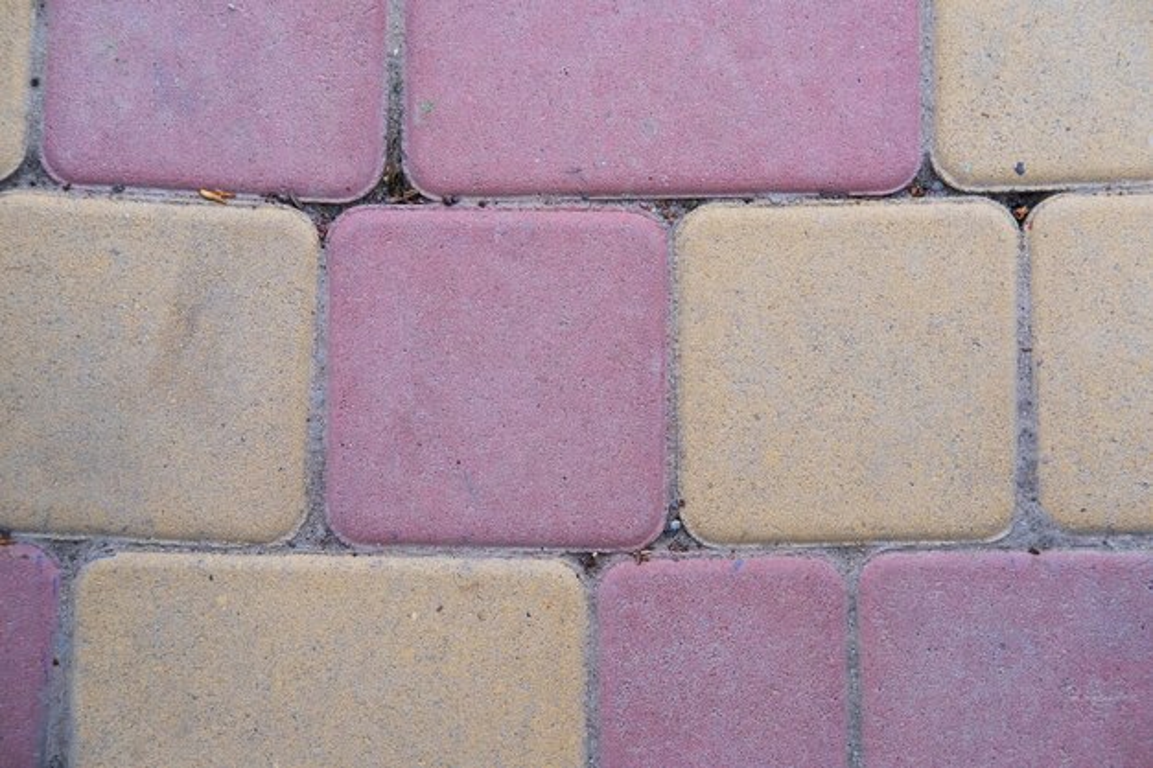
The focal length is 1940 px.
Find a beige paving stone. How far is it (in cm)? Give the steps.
Location: (848, 371)
Edge pixels: (719, 544), (973, 201)
Apparent size = √((973 − 719)² + (544 − 201)²) = 427 px
True size ≈ 14.4 cm
Depth = focal length × true size / apparent size = 1940 × 14.4 / 427 = 65.4 cm
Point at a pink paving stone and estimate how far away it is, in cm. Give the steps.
Location: (496, 378)
Edge pixels: (330, 249), (662, 503)
Apparent size = √((662 − 330)² + (503 − 249)²) = 418 px
True size ≈ 14.2 cm
Depth = focal length × true size / apparent size = 1940 × 14.2 / 418 = 65.9 cm
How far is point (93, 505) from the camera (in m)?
0.66
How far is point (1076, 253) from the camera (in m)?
0.66
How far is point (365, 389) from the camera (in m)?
0.66
